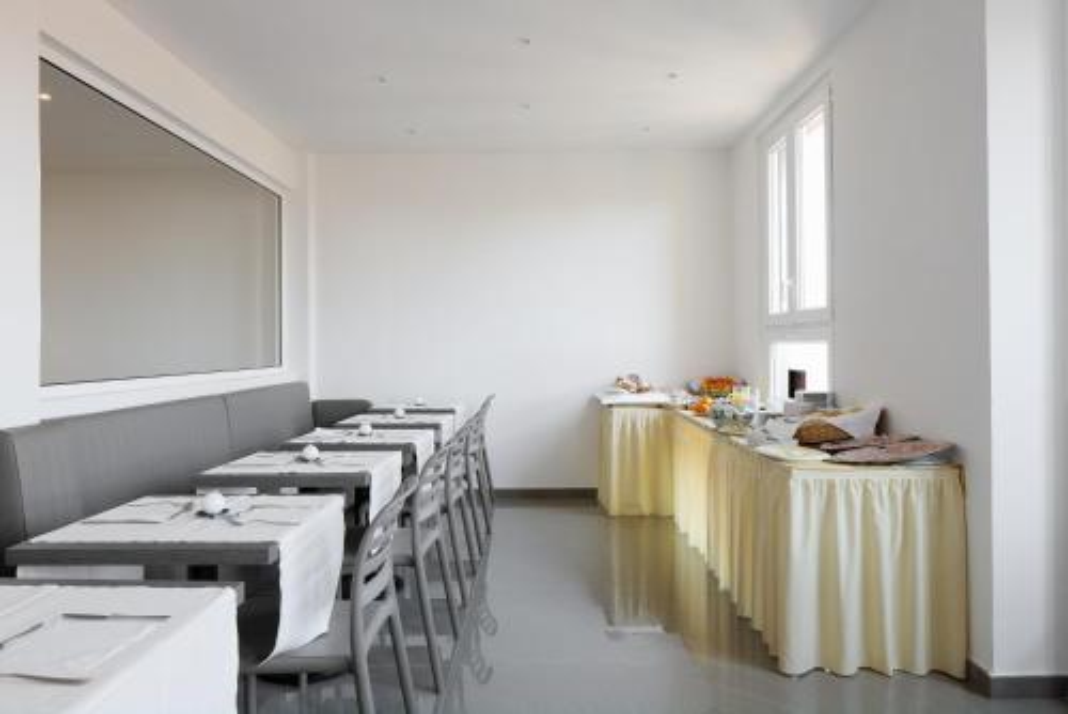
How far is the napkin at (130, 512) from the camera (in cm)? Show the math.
Edges: (83, 521), (191, 503)
Physical size ≈ 31.7 cm
Size in the image = √((191 − 83)² + (521 − 503)²) = 109 px
Focal length ≈ 860 px
Distance = focal length × physical size / size in the image = 860 × 31.7 / 109 = 250.1 cm
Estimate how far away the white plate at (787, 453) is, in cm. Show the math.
Edges: (754, 449), (828, 456)
Physical size ≈ 29.1 cm
Size in the image = √((828 − 754)² + (456 − 449)²) = 74 px
Distance = focal length × physical size / size in the image = 860 × 29.1 / 74 = 338.2 cm
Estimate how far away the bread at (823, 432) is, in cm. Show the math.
Edges: (794, 438), (851, 435)
Physical size ≈ 24.6 cm
Size in the image = √((851 − 794)² + (438 − 435)²) = 57 px
Distance = focal length × physical size / size in the image = 860 × 24.6 / 57 = 371.2 cm
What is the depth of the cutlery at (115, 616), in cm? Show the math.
Edges: (61, 616), (169, 617)
Physical size ≈ 18.9 cm
Size in the image = √((169 − 61)² + (617 − 616)²) = 108 px
Distance = focal length × physical size / size in the image = 860 × 18.9 / 108 = 150.5 cm
